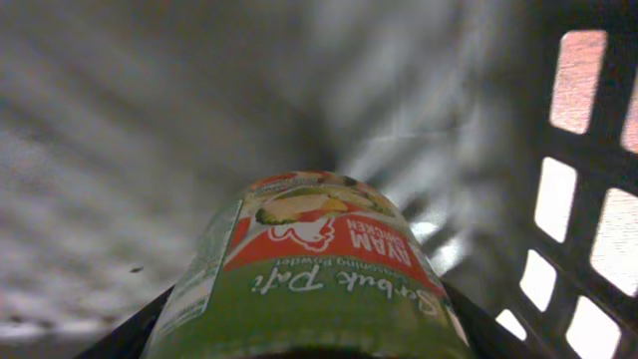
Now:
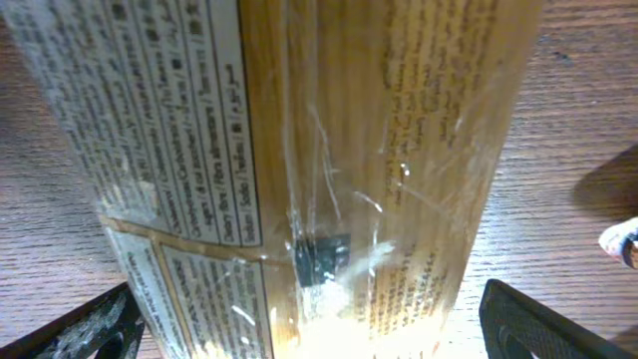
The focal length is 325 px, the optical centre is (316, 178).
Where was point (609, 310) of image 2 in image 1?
out of view
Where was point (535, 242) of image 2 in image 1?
out of view
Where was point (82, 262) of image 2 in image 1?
out of view
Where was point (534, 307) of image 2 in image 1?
on the gripper
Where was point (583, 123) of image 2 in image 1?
out of view
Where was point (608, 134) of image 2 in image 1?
out of view
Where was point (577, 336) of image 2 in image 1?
on the gripper
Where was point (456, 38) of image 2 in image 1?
out of view
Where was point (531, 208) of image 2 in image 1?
out of view
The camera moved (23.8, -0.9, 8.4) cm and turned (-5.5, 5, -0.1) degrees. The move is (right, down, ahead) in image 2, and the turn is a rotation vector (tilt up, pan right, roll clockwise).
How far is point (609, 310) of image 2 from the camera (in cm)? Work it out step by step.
In image 1: out of view, so can't triangulate
Estimated depth ~ 12.0 cm
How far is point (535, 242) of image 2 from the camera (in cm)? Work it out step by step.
In image 1: out of view, so can't triangulate
Estimated depth ~ 10.1 cm
